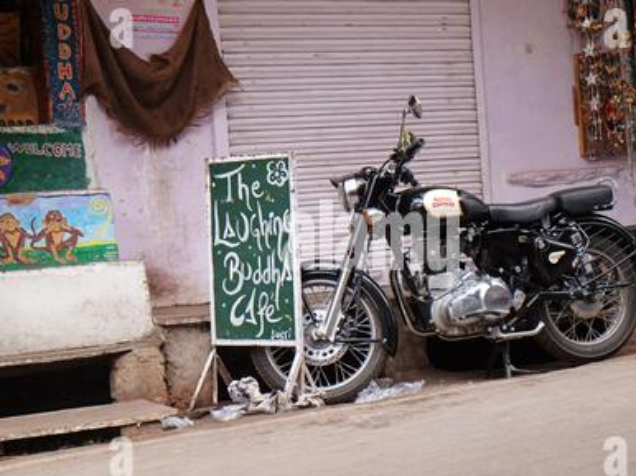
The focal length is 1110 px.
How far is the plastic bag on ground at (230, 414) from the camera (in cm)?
623.4
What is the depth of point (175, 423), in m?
5.961
